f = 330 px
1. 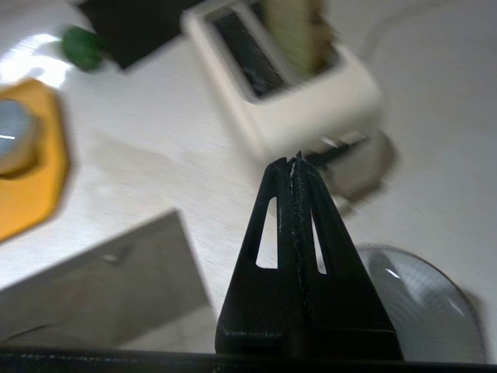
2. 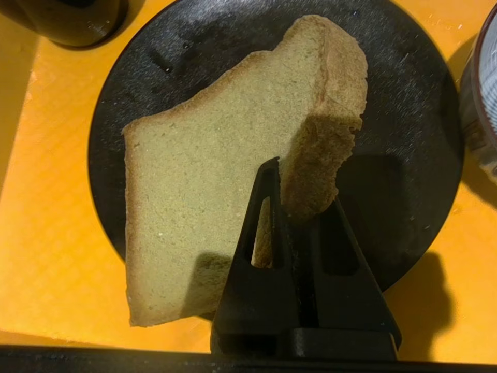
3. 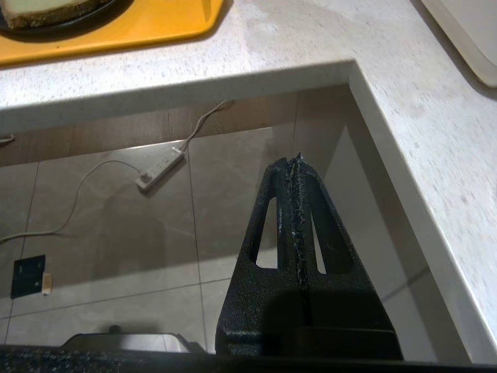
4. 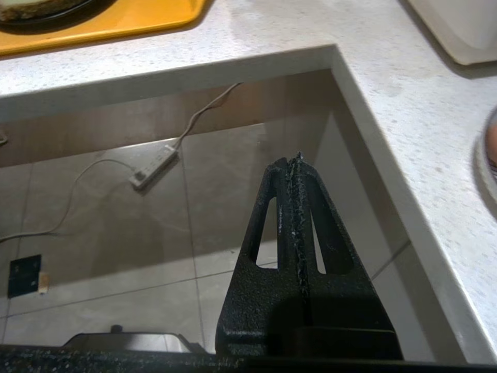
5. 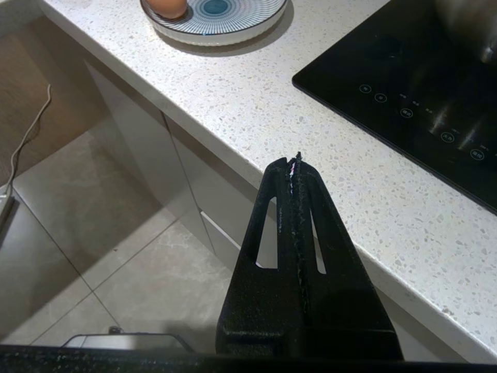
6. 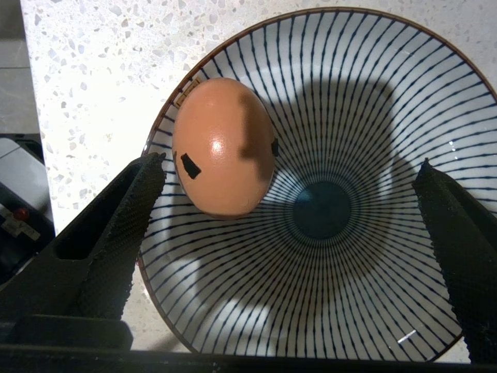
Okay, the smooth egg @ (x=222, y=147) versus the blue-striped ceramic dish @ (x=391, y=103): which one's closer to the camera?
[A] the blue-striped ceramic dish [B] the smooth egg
[B]

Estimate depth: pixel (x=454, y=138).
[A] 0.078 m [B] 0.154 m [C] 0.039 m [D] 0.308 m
[B]

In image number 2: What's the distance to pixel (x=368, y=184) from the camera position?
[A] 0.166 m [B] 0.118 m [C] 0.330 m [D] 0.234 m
[A]

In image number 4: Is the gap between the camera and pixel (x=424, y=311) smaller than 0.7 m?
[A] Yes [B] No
[A]

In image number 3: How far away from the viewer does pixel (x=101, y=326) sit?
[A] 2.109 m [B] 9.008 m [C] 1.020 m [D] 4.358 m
[C]

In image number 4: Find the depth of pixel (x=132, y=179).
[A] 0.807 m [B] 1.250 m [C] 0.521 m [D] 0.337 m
[B]

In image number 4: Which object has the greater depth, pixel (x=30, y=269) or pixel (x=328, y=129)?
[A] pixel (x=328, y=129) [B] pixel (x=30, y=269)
[B]

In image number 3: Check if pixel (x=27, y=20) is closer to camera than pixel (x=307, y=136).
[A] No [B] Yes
[B]

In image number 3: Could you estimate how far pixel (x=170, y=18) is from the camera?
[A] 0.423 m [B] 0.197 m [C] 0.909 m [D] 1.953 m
[A]

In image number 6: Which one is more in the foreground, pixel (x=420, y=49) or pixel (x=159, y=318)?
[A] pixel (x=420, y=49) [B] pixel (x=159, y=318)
[A]

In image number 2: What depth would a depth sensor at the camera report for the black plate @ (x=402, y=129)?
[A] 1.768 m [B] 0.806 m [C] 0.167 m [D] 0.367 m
[C]

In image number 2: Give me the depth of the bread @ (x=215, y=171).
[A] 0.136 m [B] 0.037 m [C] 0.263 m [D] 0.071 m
[A]

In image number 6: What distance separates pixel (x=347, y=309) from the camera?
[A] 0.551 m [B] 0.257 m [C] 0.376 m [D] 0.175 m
[D]

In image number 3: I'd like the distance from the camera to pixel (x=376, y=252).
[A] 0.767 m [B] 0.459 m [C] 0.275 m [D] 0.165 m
[B]

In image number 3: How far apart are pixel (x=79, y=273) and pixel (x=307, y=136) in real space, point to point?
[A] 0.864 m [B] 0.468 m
[A]

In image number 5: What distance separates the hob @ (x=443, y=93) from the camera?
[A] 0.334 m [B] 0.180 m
[A]

